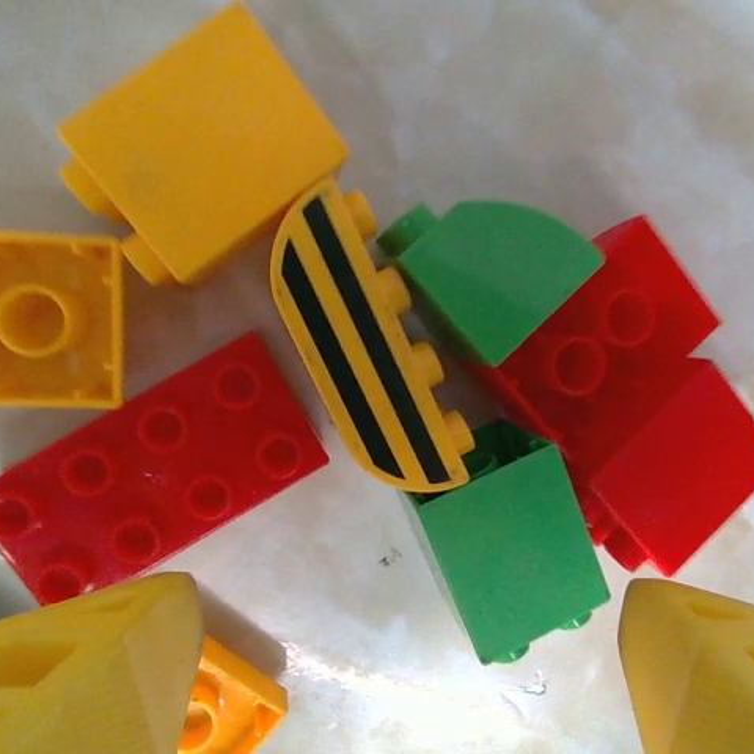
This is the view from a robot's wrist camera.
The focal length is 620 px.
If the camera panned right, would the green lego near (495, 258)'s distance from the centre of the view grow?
no
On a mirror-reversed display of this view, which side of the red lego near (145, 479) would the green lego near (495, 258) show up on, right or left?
left
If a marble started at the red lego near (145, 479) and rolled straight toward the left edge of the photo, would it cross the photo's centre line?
no
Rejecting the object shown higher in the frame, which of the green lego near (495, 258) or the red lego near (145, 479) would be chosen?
the red lego
